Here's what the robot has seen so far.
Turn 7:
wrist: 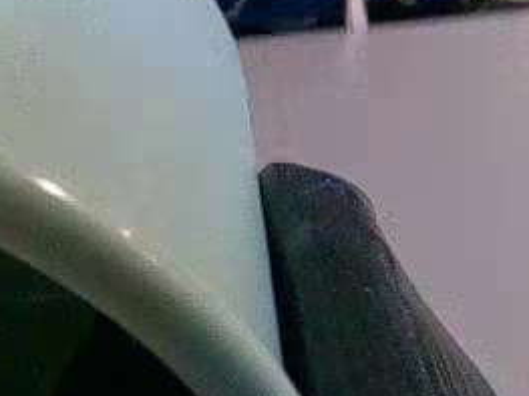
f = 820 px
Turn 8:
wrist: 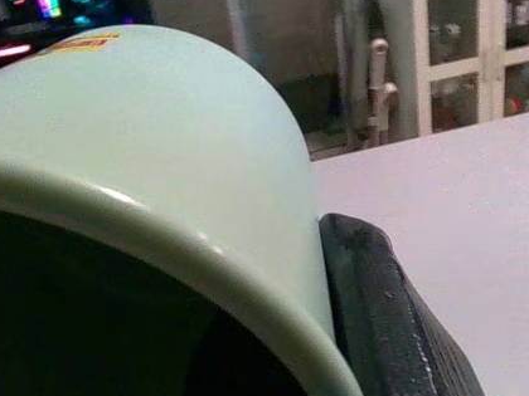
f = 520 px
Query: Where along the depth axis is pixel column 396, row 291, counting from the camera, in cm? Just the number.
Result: 6.2
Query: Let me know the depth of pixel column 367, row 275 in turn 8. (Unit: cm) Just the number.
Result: 6.3
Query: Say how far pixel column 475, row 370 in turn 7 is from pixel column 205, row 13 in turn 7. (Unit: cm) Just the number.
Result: 5.6
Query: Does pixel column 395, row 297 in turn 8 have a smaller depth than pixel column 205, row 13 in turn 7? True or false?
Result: true
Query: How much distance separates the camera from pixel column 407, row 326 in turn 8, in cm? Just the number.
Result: 5.7
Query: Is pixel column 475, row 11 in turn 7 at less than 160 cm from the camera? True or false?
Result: true
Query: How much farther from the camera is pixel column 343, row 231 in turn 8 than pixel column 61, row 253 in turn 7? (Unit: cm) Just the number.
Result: 2.5
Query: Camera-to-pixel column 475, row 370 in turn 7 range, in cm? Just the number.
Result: 6.4
